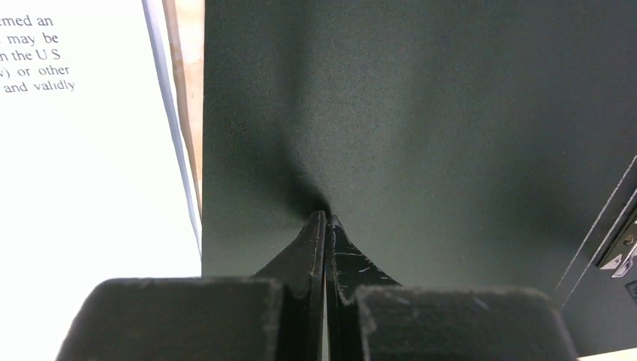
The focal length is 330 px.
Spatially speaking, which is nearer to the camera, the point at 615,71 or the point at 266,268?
the point at 266,268

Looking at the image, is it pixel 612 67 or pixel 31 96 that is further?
pixel 612 67

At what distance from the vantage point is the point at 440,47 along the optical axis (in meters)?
0.128

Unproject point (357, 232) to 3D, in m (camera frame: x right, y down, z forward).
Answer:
(0.017, 0.025, 0.161)

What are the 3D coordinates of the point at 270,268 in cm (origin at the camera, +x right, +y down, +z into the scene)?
(-1.4, 2.3, 8.6)

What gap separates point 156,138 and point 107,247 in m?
0.053

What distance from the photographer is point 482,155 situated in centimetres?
15.9

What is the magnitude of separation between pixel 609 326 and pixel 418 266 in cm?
22.7

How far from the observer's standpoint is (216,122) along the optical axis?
12.1 centimetres

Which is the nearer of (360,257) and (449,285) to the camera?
(360,257)

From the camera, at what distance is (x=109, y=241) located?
0.131 metres

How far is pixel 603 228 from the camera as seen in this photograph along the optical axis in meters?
0.211

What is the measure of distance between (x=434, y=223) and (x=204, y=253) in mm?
116

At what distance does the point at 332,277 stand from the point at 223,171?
7.0cm

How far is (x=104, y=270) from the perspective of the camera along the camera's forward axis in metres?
0.136

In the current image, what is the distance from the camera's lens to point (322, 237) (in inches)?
4.47

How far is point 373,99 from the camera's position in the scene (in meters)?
0.132

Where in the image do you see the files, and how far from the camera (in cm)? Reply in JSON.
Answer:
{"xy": [83, 188], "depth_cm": 11.9}
